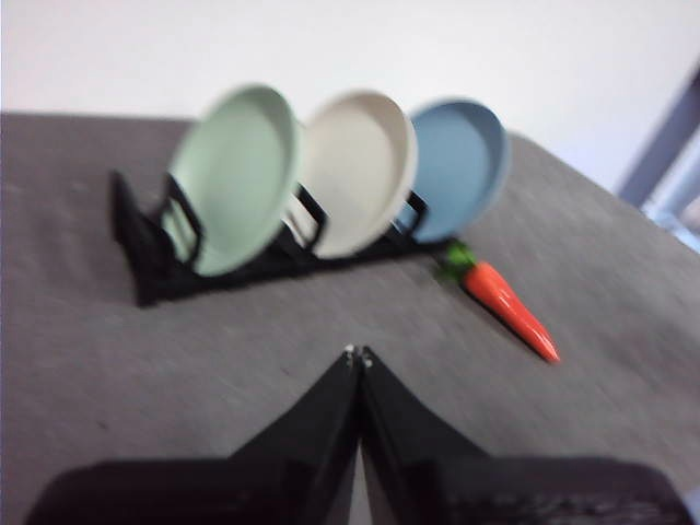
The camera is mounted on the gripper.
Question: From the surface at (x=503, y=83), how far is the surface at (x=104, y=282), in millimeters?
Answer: 934 millimeters.

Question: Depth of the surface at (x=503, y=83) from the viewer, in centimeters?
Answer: 109 centimeters.

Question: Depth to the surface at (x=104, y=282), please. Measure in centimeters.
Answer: 47 centimeters.

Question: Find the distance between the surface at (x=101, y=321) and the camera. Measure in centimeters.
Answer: 43 centimeters.

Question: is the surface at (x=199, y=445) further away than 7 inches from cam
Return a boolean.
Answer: True

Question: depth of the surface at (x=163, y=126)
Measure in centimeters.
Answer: 74 centimeters.

